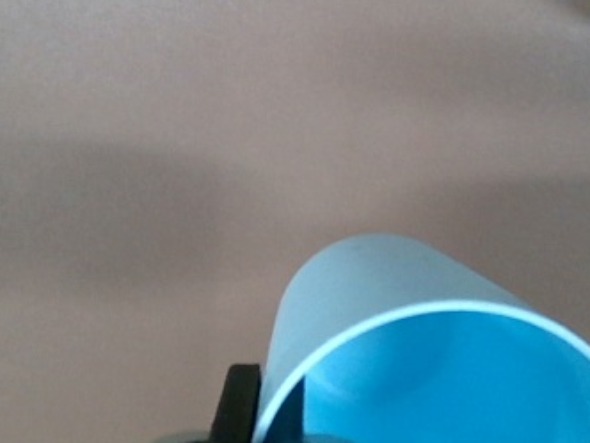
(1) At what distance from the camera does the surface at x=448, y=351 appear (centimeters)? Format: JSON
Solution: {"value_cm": 21.7}
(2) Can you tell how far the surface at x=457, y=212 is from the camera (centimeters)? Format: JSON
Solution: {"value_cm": 31.6}
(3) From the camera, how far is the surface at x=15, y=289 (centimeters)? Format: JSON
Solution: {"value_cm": 33.8}
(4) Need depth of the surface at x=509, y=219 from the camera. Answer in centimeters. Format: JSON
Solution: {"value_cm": 31.6}
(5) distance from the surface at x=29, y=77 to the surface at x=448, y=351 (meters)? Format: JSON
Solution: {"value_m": 0.216}
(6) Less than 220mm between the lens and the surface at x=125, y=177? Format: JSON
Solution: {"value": false}
